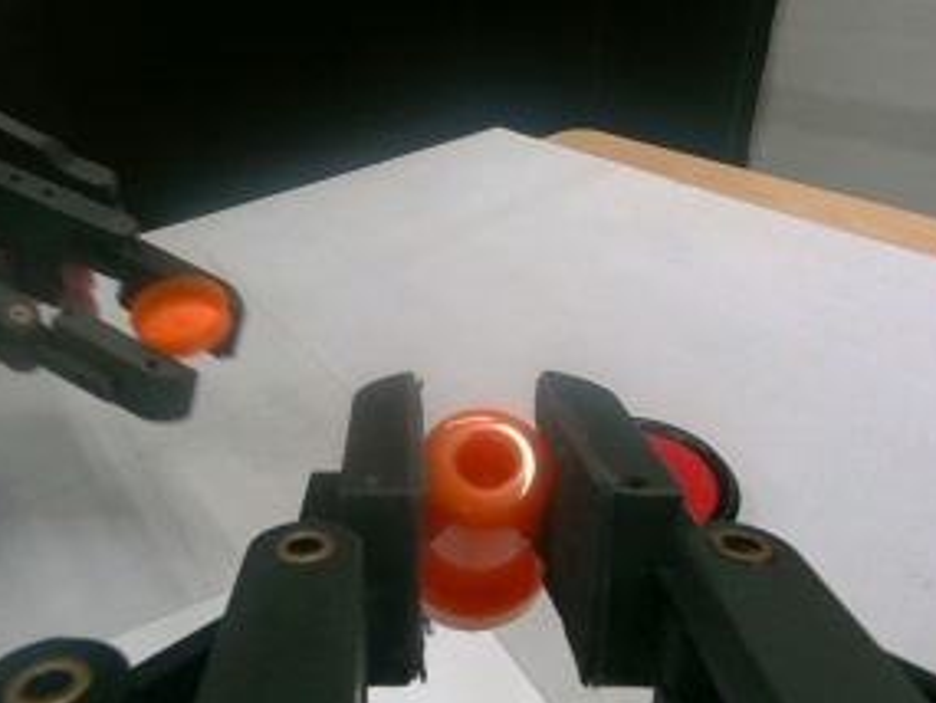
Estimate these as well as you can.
[request] How far away does the small orange cap located at x=182, y=317 sit from the point where this was shot?
[reply] Roughly 7.7 inches.
[request] For a two-finger grasp, how wide is the small orange cap located at x=182, y=317?
[reply] Roughly 1.0 inches.
